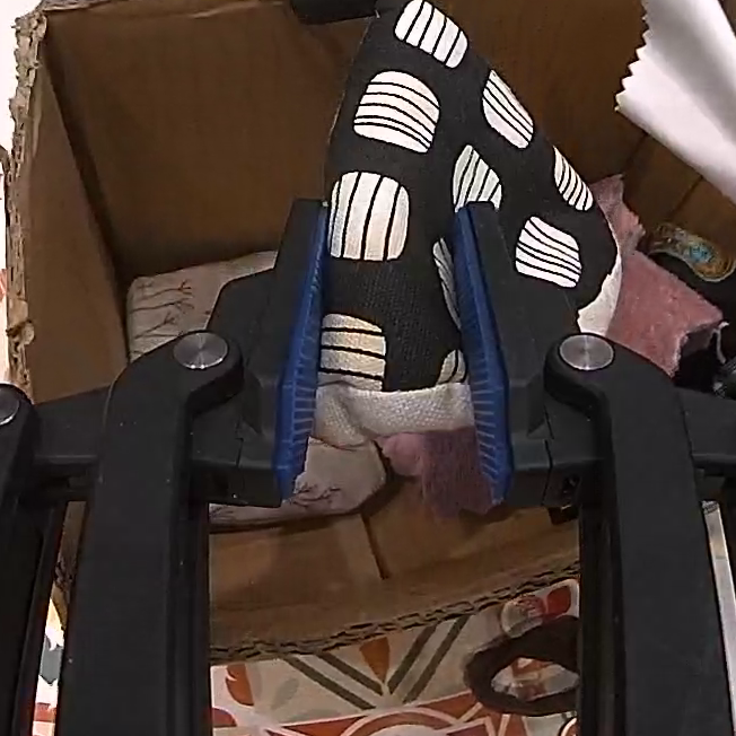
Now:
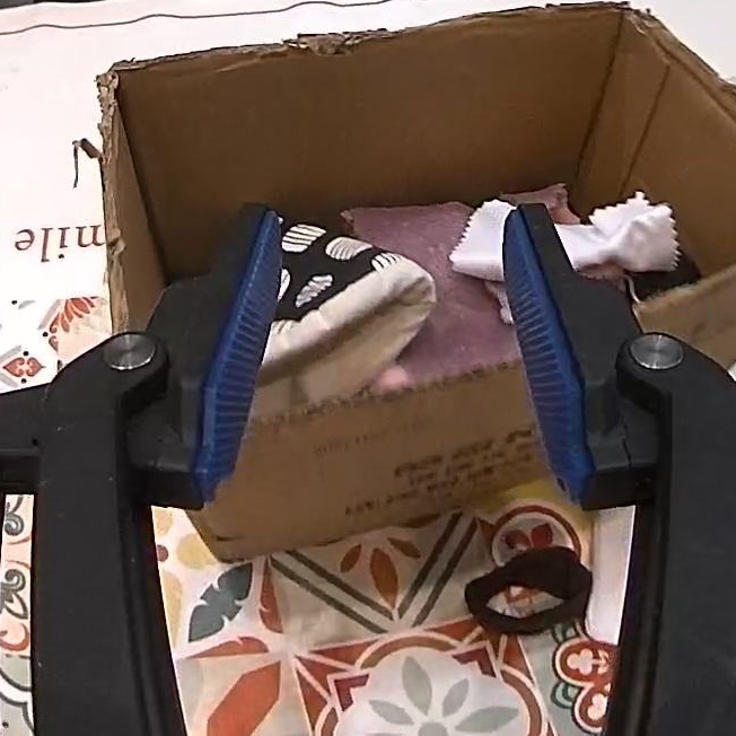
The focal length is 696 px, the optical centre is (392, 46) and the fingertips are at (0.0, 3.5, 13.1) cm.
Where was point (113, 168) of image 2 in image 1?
[34, 137]
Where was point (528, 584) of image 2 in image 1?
[540, 656]
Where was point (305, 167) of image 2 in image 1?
[305, 141]
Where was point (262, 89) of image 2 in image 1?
[255, 41]
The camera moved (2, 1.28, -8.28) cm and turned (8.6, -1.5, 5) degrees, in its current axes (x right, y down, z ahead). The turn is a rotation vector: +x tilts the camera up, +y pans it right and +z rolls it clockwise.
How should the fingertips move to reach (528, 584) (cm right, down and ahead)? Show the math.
Same point in image 1: (540, 656)
Lens distortion: too large to triangulate
Estimated depth ~ 21.8 cm
Right of the camera ~ 5.6 cm
Down from the camera ~ 22.0 cm
Offset = (right, down, depth) - fingertips = (5.6, 22.0, 21.8) - (0.0, 3.5, 13.1) = (5.6, 18.5, 8.7) cm
Between the fingers? no
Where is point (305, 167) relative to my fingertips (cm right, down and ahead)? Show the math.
Same point in image 1: (305, 141)
Lens distortion: small
Without the rotation = (305, 141) rotated by (-8.6, 1.5, -5) degrees = (334, 257)
Disparity in y = 257 - 167 = 90 px
Pixels from centre = 257 - 46 = 211 px
Depth = (focal length * move down - pixels from centre * move ahead) / disparity = (696 * 1.28 - 211 * (-8.28)) / 90 = (890.88 - (-1747.08)) / 90 = 2637.96 / 90 = 29.3 cm
Right of the camera = (x - centre x) * depth / focal length = (305 - 392) * 29.3 / 696 = -3.7 cm
Down from the camera = (y - centre y) * depth / focal length = (167 - 46) * 29.3 / 696 = 5.1 cm
Offset = (right, down, depth) - fingertips = (-3.7, 5.1, 29.3) - (0.0, 3.5, 13.1) = (-3.7, 1.6, 16.2) cm
Between the fingers? no
